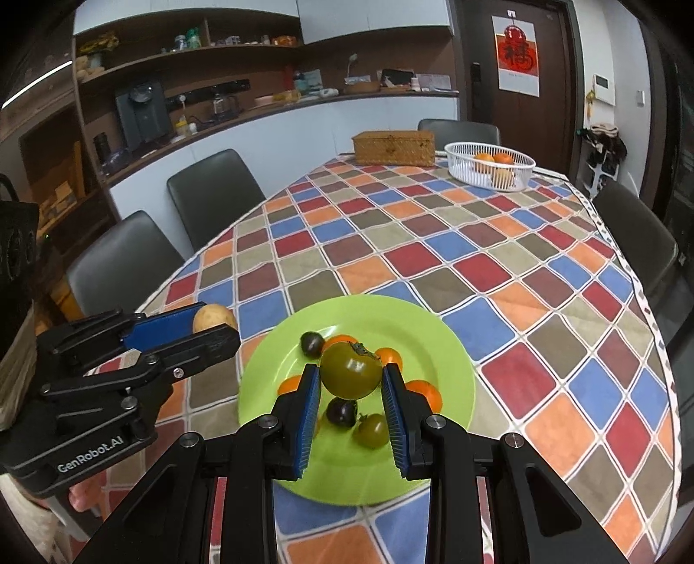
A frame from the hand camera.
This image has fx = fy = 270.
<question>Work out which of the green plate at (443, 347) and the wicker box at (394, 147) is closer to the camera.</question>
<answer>the green plate</answer>
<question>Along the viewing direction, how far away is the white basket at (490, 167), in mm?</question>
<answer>~527 millimeters</answer>
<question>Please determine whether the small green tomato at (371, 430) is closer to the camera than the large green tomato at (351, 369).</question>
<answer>no</answer>
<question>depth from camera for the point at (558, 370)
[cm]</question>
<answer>~21.7 centimeters</answer>
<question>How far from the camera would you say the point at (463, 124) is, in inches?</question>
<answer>~35.0 inches</answer>
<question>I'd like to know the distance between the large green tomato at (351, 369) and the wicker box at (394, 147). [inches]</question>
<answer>~31.0 inches</answer>
